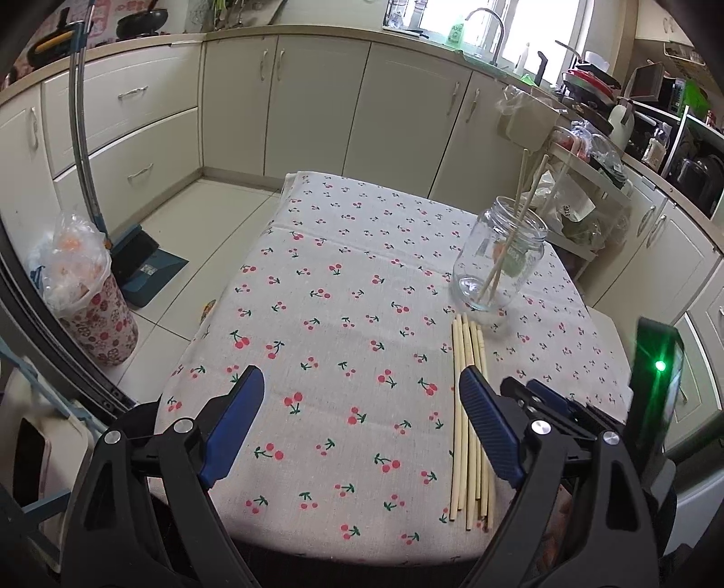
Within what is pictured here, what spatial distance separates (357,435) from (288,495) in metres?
0.066

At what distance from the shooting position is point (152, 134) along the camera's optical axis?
2.394ft

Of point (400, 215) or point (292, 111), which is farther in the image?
point (292, 111)

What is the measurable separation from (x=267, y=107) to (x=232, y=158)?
0.322 metres

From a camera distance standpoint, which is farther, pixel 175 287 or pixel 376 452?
pixel 175 287

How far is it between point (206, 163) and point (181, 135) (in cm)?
25.3

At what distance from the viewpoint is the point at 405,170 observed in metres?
1.037

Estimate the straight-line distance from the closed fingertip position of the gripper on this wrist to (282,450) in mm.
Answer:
90

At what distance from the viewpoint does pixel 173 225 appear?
0.932 m

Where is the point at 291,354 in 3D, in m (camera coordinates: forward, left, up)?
(0.215, 0.055, -0.048)

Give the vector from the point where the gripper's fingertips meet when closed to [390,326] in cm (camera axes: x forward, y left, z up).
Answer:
(12.9, -2.9, 0.5)

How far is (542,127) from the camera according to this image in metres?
0.661

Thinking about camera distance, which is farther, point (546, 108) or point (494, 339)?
point (546, 108)

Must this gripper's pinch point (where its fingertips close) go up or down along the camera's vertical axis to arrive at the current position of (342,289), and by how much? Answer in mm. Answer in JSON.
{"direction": "up", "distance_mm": 40}

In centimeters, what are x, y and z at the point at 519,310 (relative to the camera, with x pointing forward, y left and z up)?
(32.0, -20.7, -2.1)

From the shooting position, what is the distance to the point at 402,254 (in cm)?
34.6

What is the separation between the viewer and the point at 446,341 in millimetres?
262

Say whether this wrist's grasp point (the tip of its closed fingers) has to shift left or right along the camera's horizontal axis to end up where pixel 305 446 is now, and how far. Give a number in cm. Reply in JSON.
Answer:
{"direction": "left", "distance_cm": 3.6}

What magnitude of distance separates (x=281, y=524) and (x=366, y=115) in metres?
1.133

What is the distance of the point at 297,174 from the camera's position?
0.453 m

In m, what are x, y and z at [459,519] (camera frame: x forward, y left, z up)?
(0.141, -0.071, -0.162)

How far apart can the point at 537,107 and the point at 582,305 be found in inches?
27.51

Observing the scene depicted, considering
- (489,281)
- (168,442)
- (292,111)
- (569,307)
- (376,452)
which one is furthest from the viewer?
(292,111)

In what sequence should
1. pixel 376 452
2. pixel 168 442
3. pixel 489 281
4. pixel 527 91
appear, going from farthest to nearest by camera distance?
pixel 527 91
pixel 489 281
pixel 376 452
pixel 168 442

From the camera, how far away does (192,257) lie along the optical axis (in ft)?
2.778

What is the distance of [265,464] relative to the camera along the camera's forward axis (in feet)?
0.490

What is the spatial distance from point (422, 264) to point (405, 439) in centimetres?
21.6
